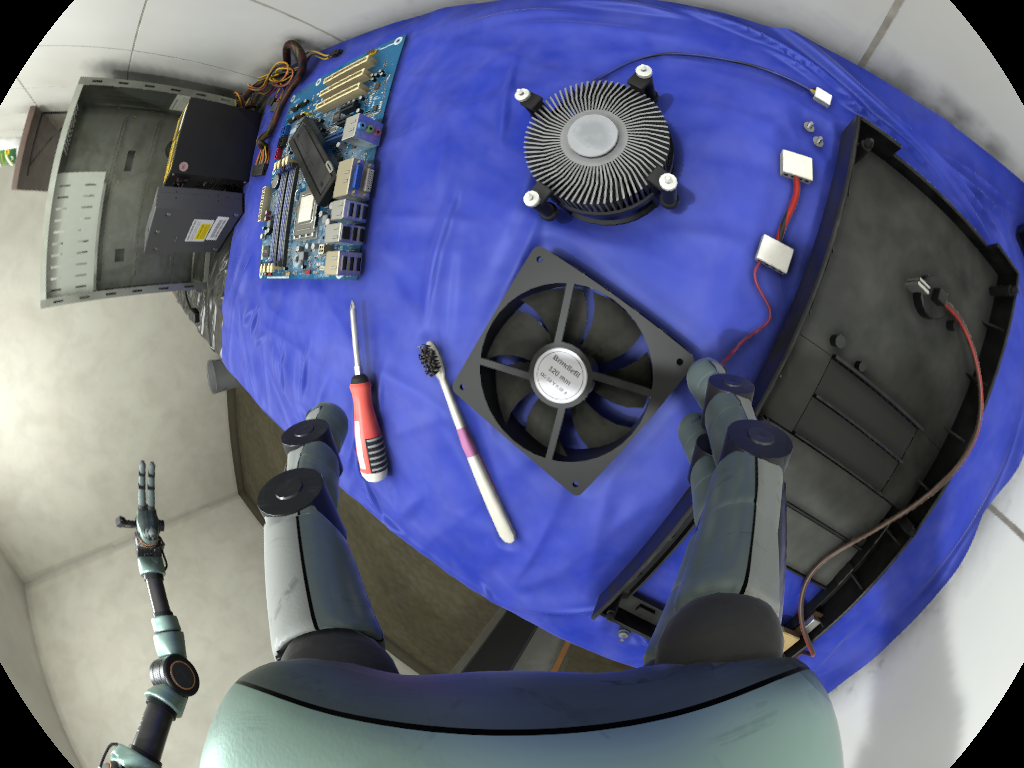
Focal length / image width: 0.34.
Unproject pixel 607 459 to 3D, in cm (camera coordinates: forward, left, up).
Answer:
(21.4, -6.1, -4.8)

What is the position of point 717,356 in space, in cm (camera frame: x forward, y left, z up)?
(19.5, -12.9, 1.7)

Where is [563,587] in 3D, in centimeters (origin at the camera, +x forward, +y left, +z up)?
(27.5, -4.6, -18.1)

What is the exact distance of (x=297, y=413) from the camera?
39.9 cm

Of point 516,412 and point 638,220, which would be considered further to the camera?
point 516,412

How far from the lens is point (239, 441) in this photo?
90.25 inches

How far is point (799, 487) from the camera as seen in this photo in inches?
6.96

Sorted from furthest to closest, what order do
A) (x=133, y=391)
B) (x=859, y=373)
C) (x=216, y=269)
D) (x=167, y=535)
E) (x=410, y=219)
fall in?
(x=167, y=535)
(x=133, y=391)
(x=216, y=269)
(x=410, y=219)
(x=859, y=373)

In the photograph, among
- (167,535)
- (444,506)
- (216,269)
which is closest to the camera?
(444,506)

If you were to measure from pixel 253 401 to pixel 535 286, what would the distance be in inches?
100.46

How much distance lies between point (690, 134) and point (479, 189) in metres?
0.159

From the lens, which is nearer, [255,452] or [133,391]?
[133,391]

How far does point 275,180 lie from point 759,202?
0.546 metres

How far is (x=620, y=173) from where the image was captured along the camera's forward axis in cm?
17.0

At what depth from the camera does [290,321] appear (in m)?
0.379

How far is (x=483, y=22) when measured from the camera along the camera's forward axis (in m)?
0.201

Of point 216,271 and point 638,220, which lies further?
point 216,271

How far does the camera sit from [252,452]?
2.179 m

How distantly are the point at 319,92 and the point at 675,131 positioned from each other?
1.457ft

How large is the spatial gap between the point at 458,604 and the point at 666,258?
1713mm

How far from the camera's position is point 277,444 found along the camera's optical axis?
1.914m

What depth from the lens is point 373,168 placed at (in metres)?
0.278

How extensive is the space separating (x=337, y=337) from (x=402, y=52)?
0.329 meters
